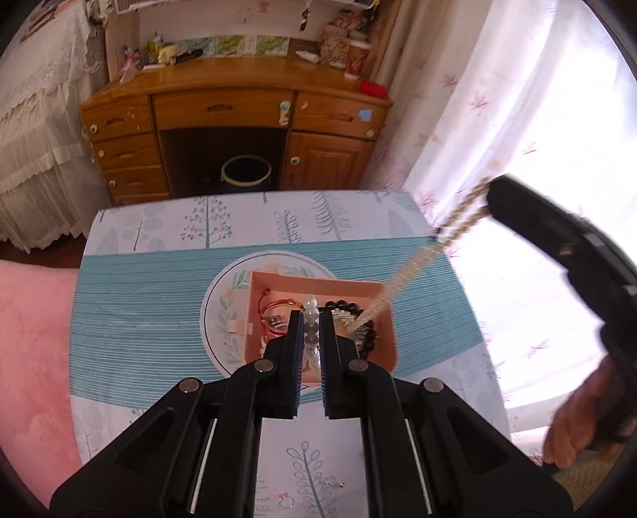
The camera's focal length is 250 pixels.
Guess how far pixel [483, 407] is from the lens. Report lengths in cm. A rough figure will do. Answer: 27 cm
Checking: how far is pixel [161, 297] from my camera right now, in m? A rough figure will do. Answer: 0.29 m
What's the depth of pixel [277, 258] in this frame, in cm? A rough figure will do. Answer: 36 cm
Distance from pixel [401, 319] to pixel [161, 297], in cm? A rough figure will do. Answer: 35 cm
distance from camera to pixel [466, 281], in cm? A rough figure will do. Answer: 49 cm
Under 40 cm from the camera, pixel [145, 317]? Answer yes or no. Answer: yes
